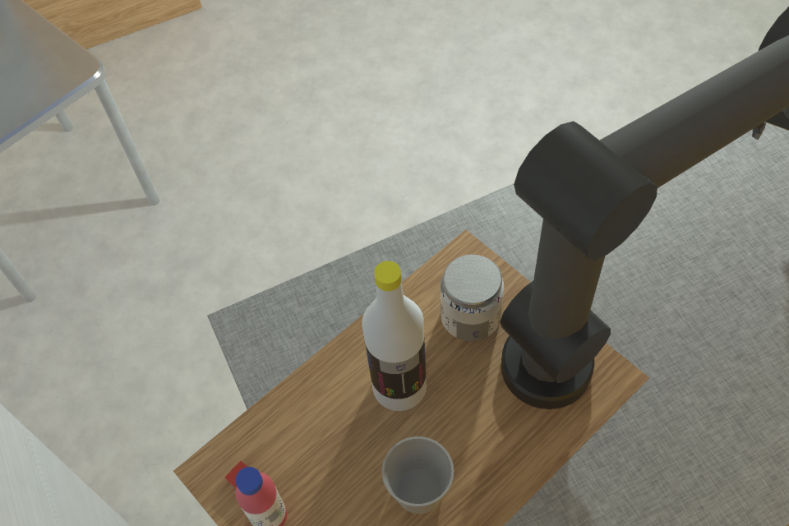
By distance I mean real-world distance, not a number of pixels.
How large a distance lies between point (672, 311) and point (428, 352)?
1.187 feet

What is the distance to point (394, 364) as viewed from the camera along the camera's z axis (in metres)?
1.076

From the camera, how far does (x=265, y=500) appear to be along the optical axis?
1.030m

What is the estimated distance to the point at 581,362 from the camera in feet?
3.655

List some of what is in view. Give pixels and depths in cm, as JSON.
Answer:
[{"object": "jar", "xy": [471, 297], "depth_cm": 116.8}, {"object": "cup", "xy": [417, 473], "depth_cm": 114.5}]

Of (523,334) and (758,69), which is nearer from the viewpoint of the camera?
(758,69)

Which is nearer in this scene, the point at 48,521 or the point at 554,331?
the point at 554,331

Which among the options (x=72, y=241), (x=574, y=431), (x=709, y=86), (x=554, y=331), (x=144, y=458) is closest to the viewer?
(x=709, y=86)

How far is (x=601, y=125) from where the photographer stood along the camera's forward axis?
2.277 m

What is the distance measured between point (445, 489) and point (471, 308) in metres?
0.243

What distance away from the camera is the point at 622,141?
2.862 ft

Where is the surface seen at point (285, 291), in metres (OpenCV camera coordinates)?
(-0.165, 0.043, 1.314)

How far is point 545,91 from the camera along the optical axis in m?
2.352

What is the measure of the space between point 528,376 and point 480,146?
1174mm

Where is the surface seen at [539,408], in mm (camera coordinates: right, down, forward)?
(200, 201, 1190)

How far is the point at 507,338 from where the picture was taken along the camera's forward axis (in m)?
1.216

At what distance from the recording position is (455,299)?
1170mm

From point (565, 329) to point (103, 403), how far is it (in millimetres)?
1235
